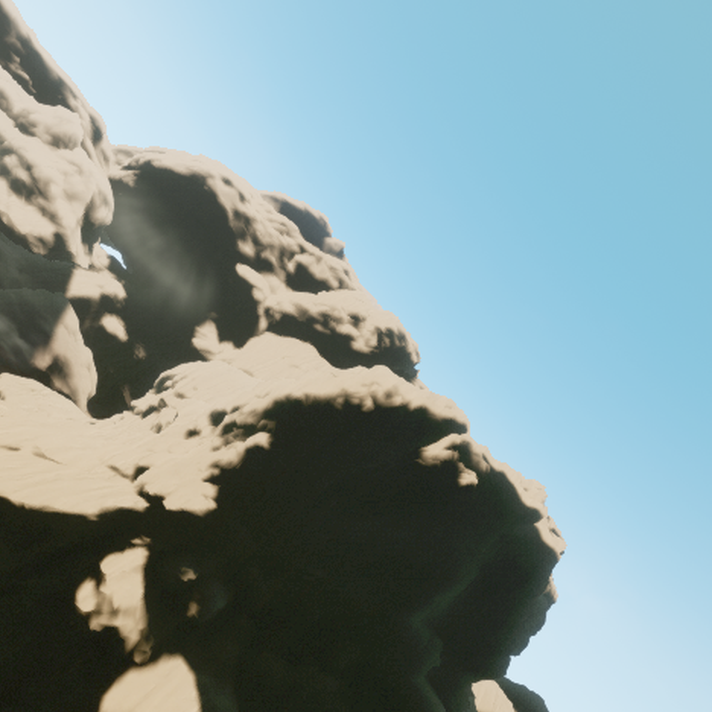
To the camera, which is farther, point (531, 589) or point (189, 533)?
point (531, 589)

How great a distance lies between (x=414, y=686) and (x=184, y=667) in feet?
64.0

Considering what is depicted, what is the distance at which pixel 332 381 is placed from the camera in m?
39.1

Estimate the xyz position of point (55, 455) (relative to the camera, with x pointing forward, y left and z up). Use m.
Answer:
(34.92, 21.18, -6.87)

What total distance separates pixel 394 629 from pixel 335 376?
19.7 m

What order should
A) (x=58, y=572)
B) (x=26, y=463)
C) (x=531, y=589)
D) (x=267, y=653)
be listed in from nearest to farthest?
(x=58, y=572) < (x=26, y=463) < (x=267, y=653) < (x=531, y=589)

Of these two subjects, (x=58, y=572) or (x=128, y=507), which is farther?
(x=128, y=507)

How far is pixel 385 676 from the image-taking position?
4025 centimetres

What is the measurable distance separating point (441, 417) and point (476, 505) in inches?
276

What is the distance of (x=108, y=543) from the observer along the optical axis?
31.9 metres

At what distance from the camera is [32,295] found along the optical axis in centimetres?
7648

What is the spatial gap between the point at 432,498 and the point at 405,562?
605 centimetres

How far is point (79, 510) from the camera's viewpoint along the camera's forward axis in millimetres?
30049

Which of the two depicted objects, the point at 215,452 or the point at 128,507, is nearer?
the point at 128,507

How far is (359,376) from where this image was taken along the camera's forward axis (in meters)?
39.6

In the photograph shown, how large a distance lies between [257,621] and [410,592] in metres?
11.4

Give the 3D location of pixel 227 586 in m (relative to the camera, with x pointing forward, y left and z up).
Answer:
(35.32, 8.95, -15.83)

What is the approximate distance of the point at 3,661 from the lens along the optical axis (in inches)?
1098

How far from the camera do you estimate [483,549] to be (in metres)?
42.1

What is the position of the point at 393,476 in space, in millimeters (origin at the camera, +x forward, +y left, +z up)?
(36100, -2686, -8567)

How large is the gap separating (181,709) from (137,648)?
13.4ft

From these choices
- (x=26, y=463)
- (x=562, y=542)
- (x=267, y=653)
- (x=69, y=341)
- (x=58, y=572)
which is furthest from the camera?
(x=69, y=341)

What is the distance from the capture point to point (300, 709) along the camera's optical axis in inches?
1365
